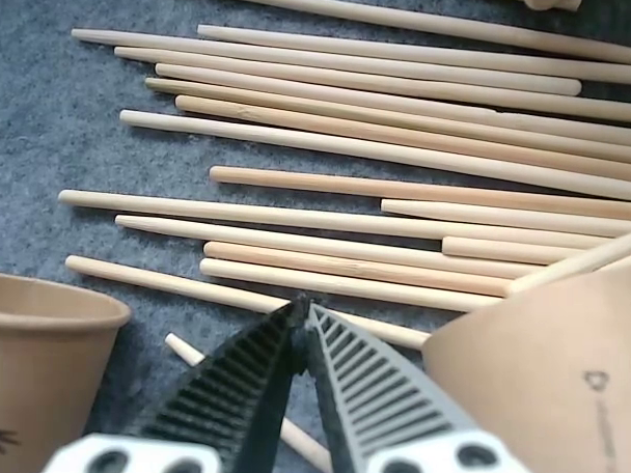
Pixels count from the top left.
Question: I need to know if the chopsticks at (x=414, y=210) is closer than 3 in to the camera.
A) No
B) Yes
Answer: A

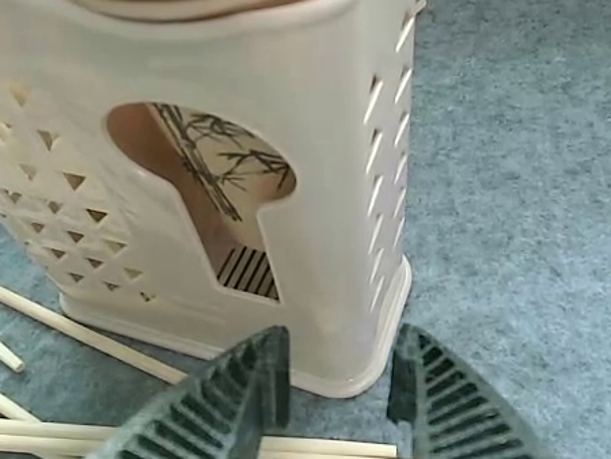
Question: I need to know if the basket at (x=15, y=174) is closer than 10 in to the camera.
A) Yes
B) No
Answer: A

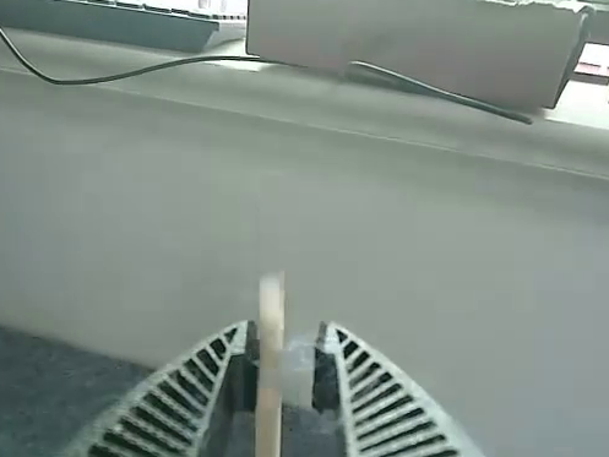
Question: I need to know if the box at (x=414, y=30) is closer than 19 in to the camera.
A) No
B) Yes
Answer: B

